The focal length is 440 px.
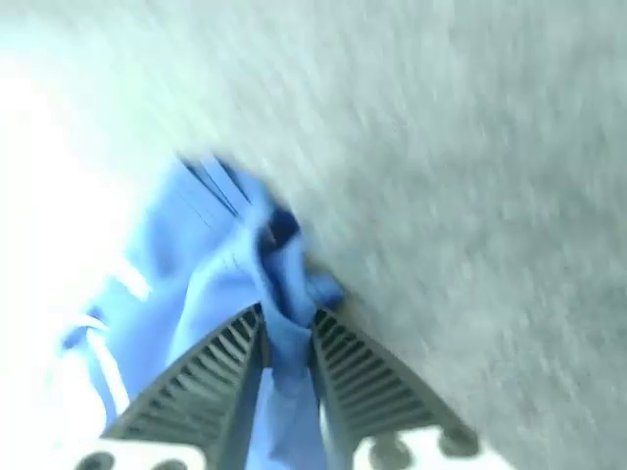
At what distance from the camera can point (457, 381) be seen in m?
0.251

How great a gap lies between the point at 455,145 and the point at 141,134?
0.732ft

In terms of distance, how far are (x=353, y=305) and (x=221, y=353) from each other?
0.176 metres

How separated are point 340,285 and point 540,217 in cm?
12.0

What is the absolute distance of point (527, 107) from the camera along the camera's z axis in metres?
0.254

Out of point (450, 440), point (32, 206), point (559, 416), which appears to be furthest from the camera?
point (32, 206)

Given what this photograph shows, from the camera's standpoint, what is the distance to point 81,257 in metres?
0.338

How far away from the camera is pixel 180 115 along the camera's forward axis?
321mm

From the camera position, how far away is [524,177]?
251 mm

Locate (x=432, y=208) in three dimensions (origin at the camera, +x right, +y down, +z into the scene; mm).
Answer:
(72, -17, 264)

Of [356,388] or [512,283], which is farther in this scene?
[512,283]

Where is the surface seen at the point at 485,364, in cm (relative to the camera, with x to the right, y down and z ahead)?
(9.7, 7.2, 24.8)

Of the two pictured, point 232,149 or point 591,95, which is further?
point 232,149

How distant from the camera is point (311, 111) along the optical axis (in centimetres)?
29.2

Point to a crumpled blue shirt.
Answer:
(220, 265)

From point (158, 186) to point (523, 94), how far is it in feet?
0.810

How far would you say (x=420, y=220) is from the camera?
26.5 centimetres

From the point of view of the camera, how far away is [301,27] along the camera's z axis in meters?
0.298
